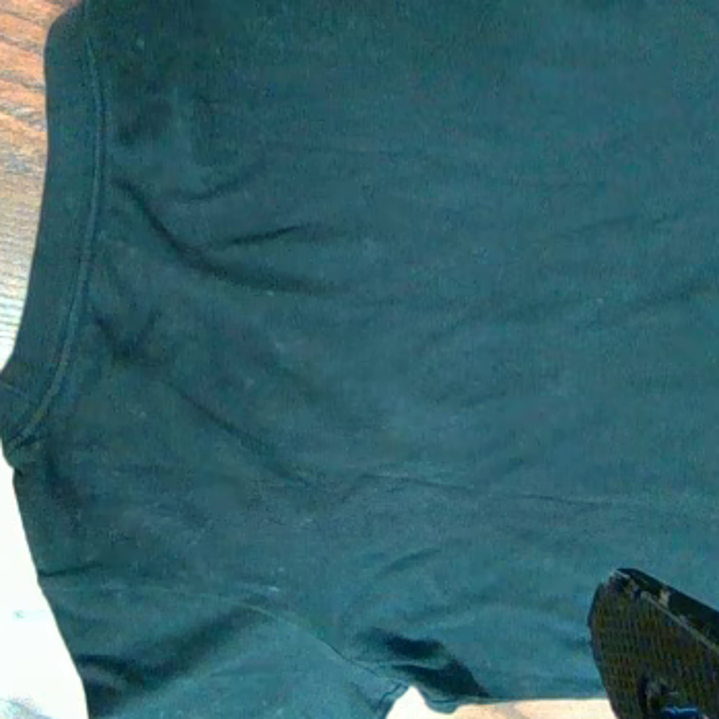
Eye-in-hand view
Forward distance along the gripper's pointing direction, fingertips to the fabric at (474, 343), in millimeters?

212 mm

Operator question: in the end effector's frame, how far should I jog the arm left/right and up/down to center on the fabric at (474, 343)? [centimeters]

9.0 cm to the right / 5.2 cm down

